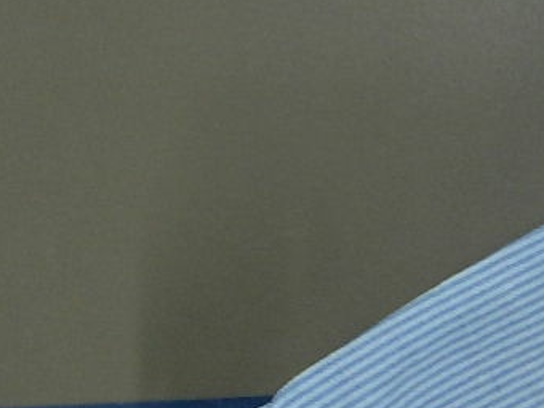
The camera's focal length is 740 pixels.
1. How far back from the lens is point (498, 239)?
7.7 inches or so.
2. Please tell me the depth of point (461, 189) as seen from the camera.
Roughly 7.6 inches.
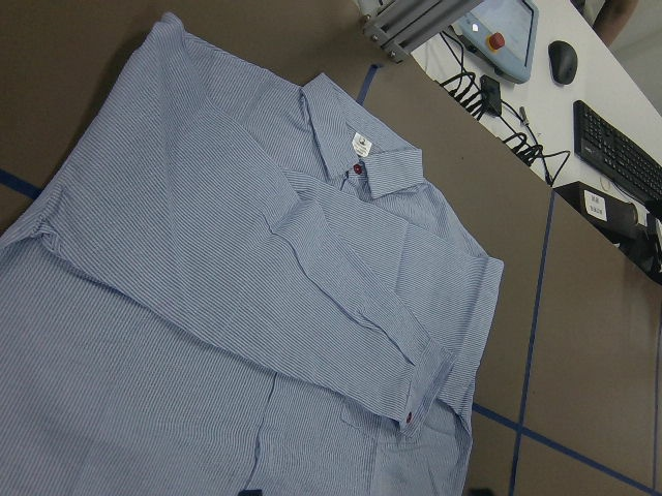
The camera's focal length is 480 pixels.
3. How far back from the lens is point (407, 218)?
23.7 inches or so.
4. Please tell me the depth of point (197, 193) as seen from the camera.
Roughly 17.6 inches.
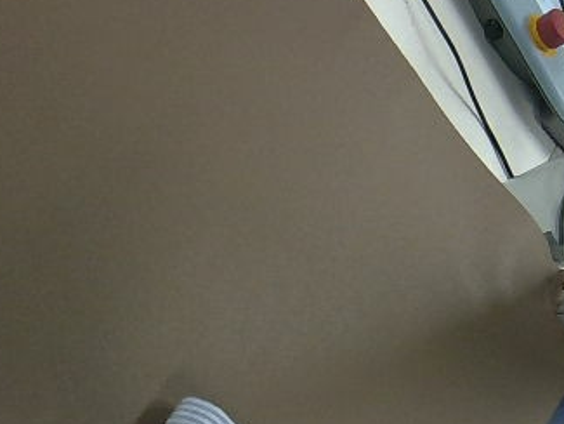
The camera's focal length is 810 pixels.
5. How far back from the lens is point (316, 324)?
11.9 inches or so.
6. Please tell me the depth of point (221, 105) as seen from the camera.
Roughly 12.1 inches.
